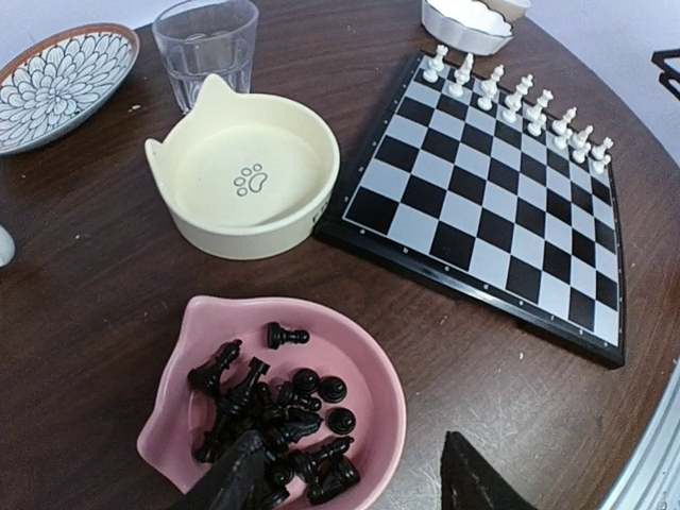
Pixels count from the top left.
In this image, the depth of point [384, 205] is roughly 25.4 centimetres.
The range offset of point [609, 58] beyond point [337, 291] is 28.1 centimetres.
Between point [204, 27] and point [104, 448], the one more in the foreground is point [104, 448].
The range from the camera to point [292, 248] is 24.6 centimetres.
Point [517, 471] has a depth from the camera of 20.3 centimetres.
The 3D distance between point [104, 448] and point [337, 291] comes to 18.7 centimetres.
